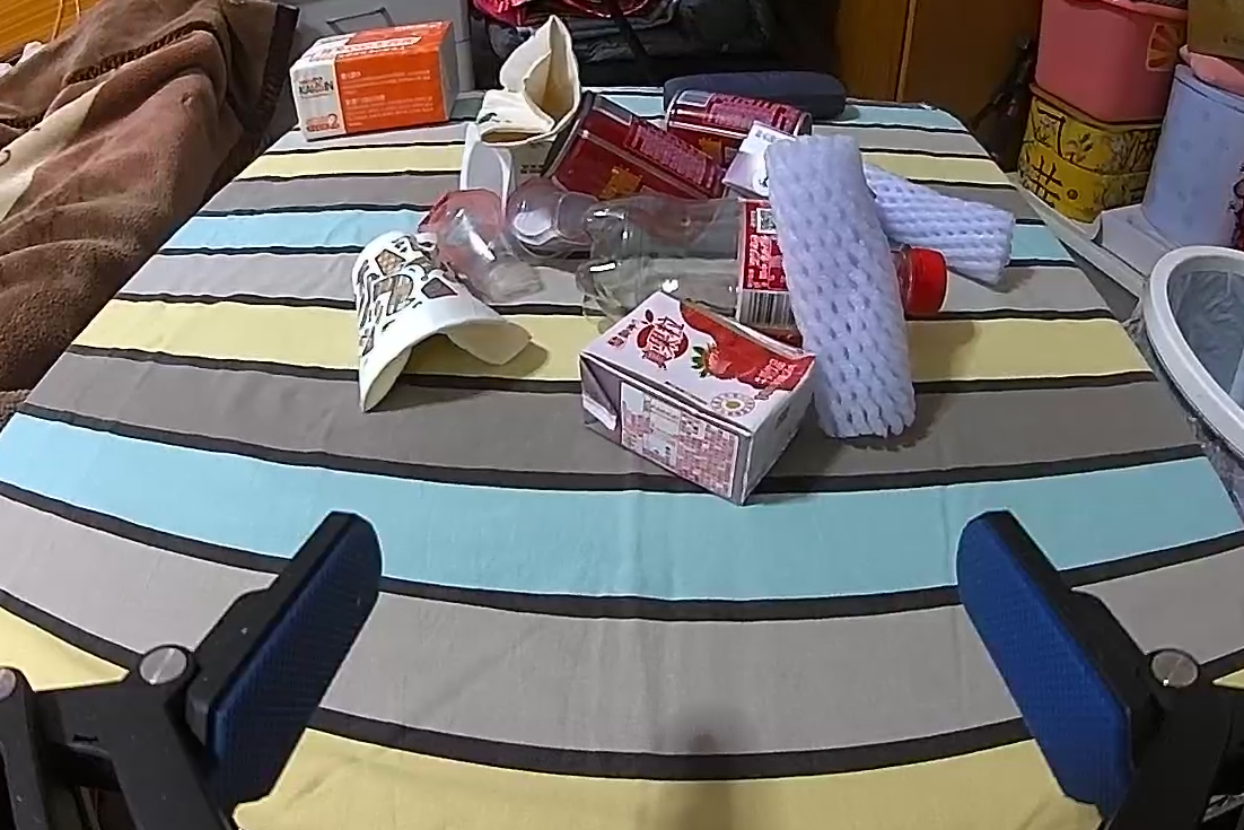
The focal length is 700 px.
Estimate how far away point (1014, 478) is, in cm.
23.5
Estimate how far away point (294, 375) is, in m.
0.275
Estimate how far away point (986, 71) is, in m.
0.982
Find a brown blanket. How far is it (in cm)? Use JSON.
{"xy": [97, 173], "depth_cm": 56.9}
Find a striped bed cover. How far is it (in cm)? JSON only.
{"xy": [611, 688], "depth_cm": 17.4}
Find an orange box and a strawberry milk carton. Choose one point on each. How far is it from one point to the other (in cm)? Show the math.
Orange box: at (360, 81), depth ≈ 47.4 cm
Strawberry milk carton: at (686, 387), depth ≈ 22.8 cm
Offset across the image ≈ 31.5 cm
Depth offset = 47.4 - 22.8 = 24.6 cm
Straight-line distance = √(offset across the image² + depth offset²) = √(31.5² + 24.6²) = 40.0 cm
